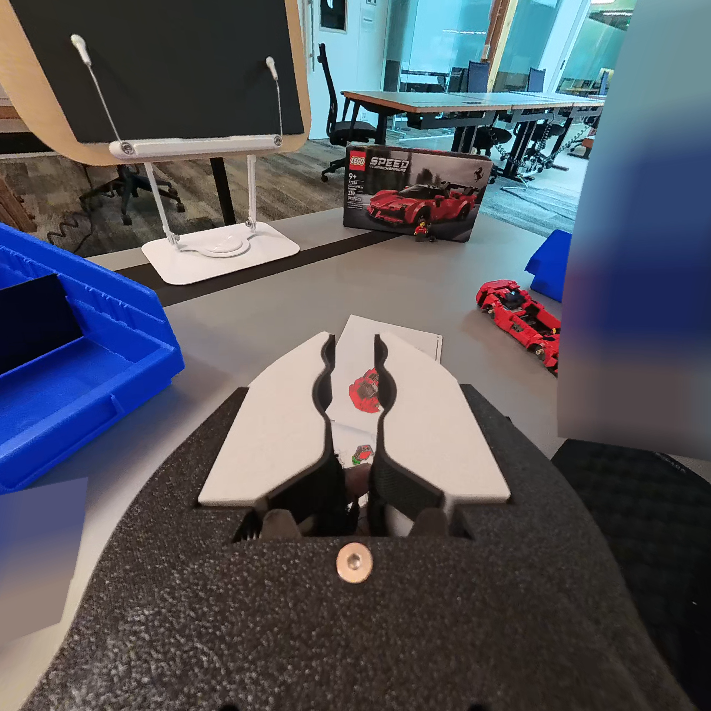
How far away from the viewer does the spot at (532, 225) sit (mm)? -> 2644
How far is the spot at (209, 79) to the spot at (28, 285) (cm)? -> 31.6
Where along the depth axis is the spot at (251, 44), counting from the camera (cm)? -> 38.4
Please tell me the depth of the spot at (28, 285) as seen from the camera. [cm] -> 27.6
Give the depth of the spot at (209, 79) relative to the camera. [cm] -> 37.0
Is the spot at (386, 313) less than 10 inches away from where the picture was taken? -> no
